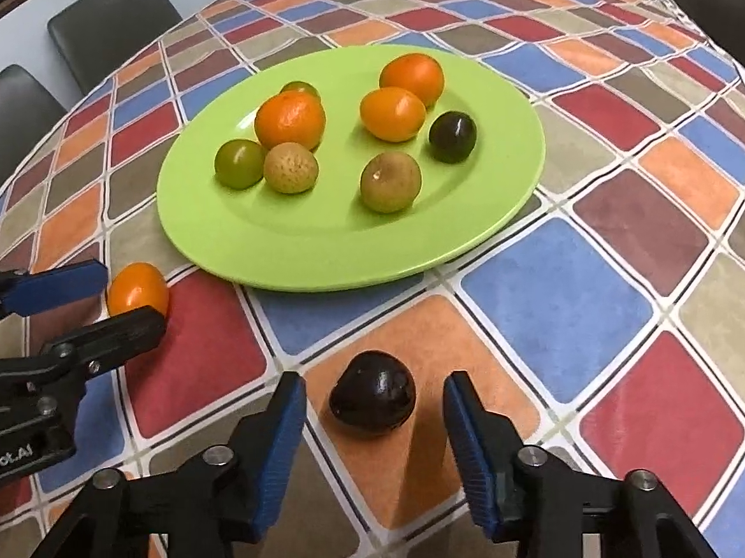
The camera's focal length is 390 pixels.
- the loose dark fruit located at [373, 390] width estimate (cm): 2.6
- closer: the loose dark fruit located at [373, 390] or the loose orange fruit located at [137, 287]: loose dark fruit
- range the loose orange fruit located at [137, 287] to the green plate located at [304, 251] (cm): 7.7
